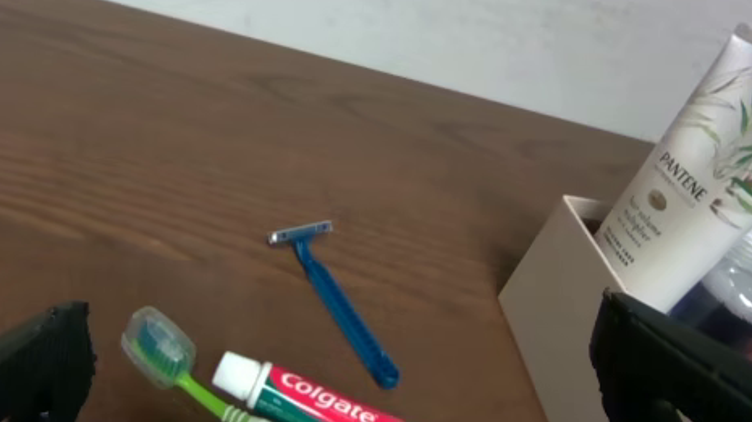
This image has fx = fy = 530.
How far must I translate sideways so my jaws align with the toothbrush at [157, 346]? Reply in plain English.
I'd say 8.2 cm to the left.
what in-plane offset gets the end effector aligned with the toothpaste tube at [280, 395] in the wrist cam view
Reply in plain English.
Translate 2.3 cm to the left and 14.1 cm down.
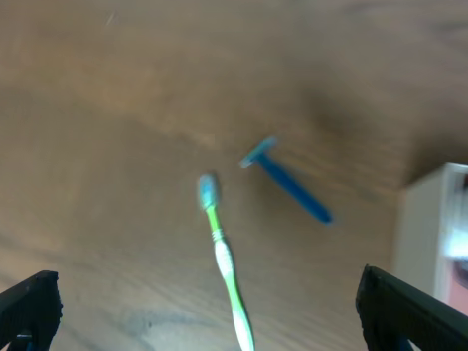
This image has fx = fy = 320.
How far must I translate sideways so my jaws align with the green-white toothbrush? Reply in plain English.
I'd say 0.6 cm to the right.
